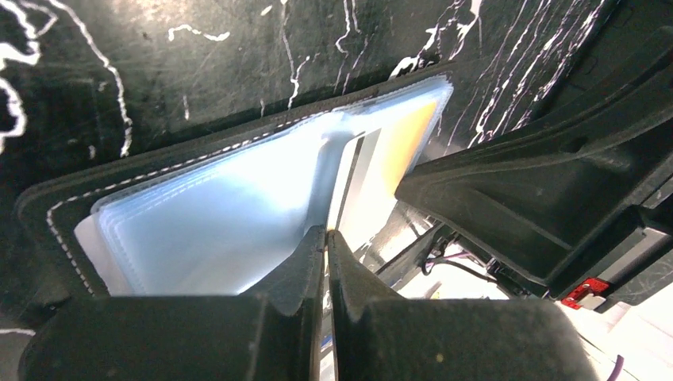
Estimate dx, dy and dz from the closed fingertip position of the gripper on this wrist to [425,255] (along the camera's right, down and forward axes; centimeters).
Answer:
(13.1, 6.6, 31.2)

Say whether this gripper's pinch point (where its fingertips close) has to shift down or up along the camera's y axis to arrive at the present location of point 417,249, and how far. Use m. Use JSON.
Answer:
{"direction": "down", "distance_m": 0.047}

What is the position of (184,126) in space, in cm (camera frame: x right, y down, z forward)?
(-3.5, -1.6, 8.2)

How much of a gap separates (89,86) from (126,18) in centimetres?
1.4

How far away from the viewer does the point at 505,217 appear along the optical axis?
0.16m

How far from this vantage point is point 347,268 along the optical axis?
0.316 ft

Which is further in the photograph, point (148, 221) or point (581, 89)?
point (581, 89)

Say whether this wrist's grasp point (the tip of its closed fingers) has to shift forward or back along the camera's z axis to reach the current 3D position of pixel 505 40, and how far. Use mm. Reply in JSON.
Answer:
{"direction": "forward", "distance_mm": 42}

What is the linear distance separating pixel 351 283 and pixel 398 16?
0.09 m

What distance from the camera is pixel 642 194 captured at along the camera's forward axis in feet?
0.39

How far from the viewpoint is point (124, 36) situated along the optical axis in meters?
0.06

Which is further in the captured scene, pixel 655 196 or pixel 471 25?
pixel 471 25

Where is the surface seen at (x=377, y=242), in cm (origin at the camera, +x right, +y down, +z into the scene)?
(3.5, 3.6, 25.5)

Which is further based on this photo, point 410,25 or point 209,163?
point 410,25

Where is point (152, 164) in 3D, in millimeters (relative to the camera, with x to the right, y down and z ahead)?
(-41, -7, 78)

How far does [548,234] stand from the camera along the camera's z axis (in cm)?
14.6

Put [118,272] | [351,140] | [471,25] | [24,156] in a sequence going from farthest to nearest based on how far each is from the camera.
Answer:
[471,25] > [351,140] > [118,272] > [24,156]

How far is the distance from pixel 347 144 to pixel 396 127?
0.096 feet

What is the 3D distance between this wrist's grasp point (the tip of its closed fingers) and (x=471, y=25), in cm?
11.5

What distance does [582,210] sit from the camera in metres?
0.14

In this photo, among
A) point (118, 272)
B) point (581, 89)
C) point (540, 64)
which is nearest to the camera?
point (118, 272)

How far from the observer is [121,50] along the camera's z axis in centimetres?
6.2

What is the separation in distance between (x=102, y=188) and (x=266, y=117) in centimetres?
4.5

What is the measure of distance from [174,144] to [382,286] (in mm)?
61

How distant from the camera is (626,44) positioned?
1.144 ft

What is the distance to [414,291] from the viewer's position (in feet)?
1.91
